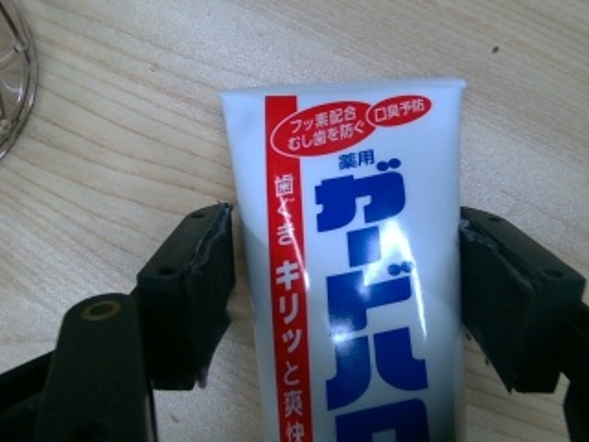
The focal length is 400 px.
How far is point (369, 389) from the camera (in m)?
0.077
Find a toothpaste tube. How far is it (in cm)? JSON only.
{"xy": [345, 148], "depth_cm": 9.1}
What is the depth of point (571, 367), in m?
0.065
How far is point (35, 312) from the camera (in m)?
0.106
